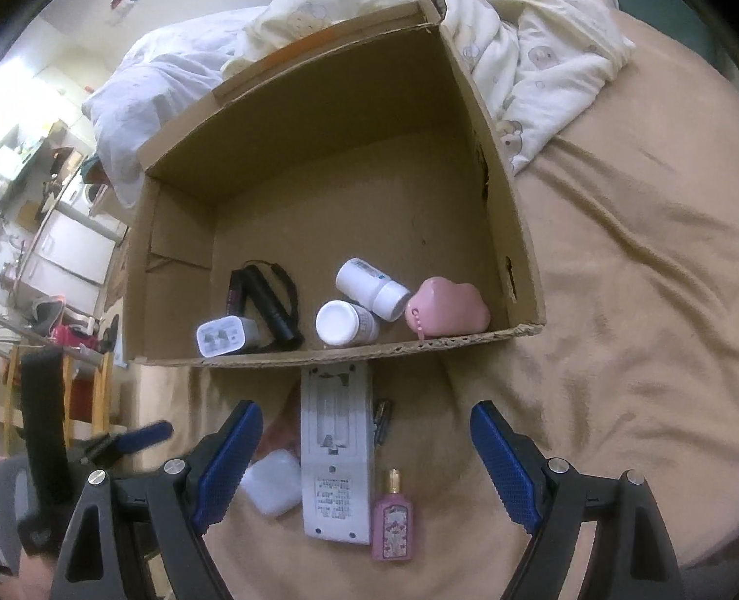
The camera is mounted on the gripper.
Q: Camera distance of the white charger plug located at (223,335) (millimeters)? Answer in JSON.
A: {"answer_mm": 208}
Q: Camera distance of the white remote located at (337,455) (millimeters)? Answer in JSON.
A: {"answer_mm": 161}
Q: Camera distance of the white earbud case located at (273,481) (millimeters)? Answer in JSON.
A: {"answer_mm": 169}
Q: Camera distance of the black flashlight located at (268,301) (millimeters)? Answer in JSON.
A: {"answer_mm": 232}
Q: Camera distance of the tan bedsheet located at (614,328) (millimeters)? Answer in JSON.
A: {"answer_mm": 142}
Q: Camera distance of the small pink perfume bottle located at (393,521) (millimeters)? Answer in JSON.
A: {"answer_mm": 139}
